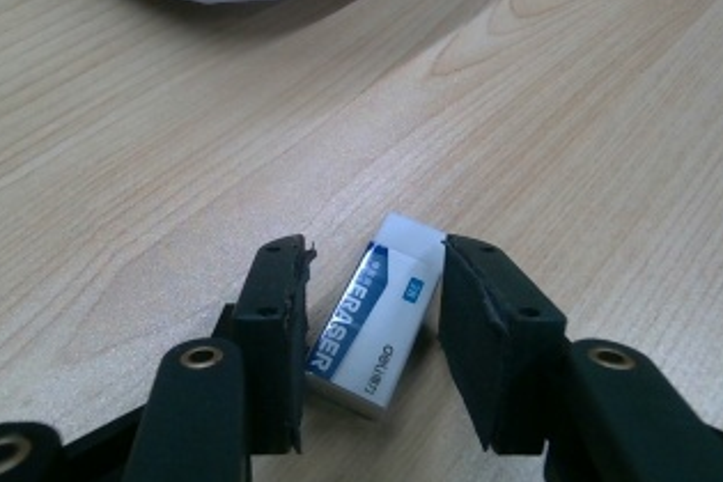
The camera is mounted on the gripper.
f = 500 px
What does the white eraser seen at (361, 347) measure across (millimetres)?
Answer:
17
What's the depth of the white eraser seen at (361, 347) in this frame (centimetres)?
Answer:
10.0
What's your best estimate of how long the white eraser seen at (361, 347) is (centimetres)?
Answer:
4.1
